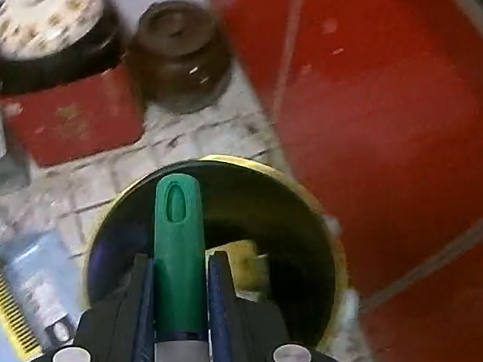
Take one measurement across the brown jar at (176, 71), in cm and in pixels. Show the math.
Actual span ≈ 25.0 cm
Endpoints: (165, 109), (198, 2)
Apparent span = √((198 - 165)² + (109 - 2)²) = 112 px
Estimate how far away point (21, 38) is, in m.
0.824
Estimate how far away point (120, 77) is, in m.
0.886
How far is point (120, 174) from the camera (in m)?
1.060
